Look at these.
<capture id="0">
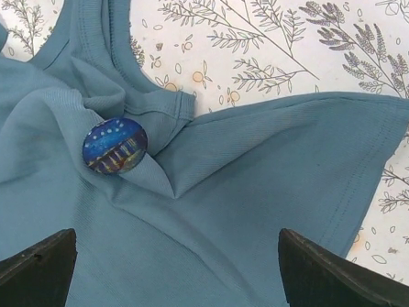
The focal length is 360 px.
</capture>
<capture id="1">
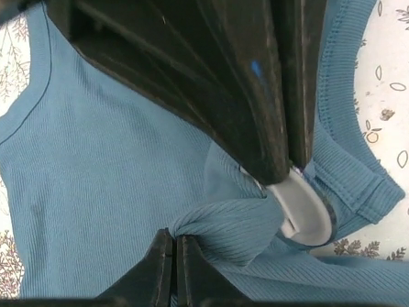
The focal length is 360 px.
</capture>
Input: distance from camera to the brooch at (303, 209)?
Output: Approx. 12.4 centimeters.
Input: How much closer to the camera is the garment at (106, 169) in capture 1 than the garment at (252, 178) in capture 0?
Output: 4.9 centimeters.
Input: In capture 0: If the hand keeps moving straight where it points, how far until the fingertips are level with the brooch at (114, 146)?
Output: Approx. 9.1 centimeters.
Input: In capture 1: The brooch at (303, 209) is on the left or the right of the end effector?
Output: Right.
